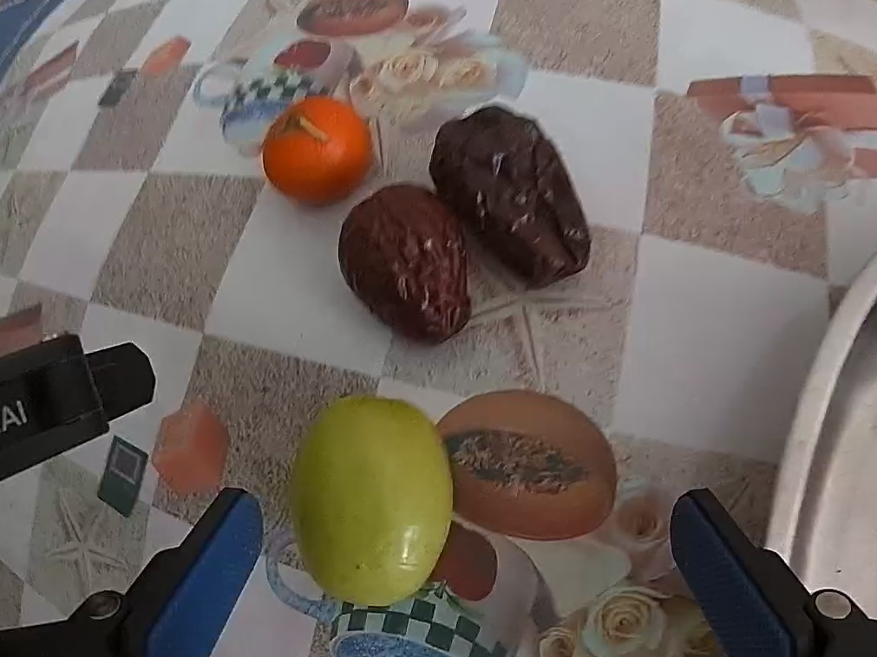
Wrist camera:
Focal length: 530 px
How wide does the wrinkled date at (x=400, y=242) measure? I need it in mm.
Best guess: 43 mm.
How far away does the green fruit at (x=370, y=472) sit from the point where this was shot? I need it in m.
0.113 m or so.
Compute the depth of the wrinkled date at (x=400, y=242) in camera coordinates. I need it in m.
Looks like 0.134 m.
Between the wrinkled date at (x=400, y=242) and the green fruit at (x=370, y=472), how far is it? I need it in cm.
My estimate is 5.8 cm.
